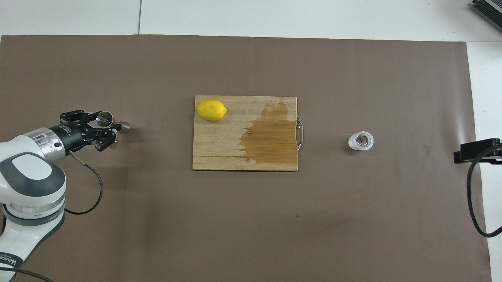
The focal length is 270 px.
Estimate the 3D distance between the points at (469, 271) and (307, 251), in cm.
50.1
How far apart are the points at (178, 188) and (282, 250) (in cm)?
38.0
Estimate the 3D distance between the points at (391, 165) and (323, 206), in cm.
26.5
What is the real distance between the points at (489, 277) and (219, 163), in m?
0.903
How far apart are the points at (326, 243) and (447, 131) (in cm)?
54.4
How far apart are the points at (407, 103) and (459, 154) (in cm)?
47.7
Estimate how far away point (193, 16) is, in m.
0.940
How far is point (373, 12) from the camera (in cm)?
95.8
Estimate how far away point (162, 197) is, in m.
0.851
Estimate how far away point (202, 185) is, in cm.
86.0
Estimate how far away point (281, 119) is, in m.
0.877
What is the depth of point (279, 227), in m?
0.846
